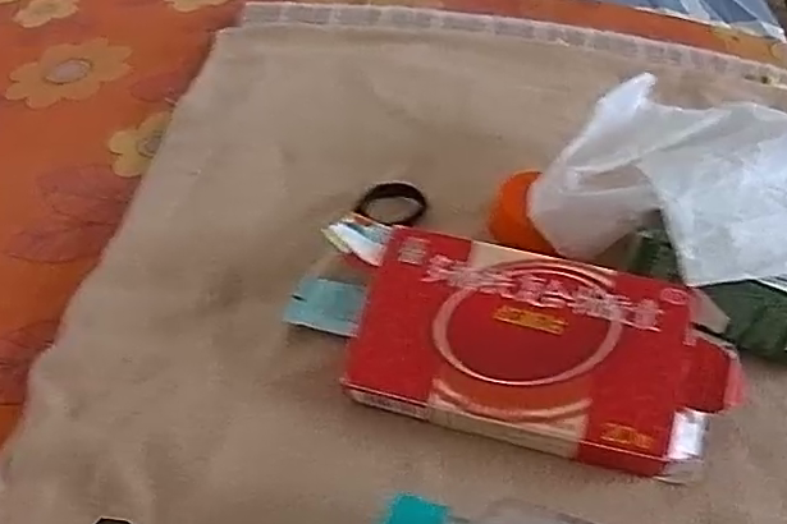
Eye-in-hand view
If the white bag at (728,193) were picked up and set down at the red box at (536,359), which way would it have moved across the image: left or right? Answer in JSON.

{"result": "left"}

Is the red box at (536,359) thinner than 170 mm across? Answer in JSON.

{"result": true}

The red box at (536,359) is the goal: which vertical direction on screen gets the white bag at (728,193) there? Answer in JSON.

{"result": "down"}

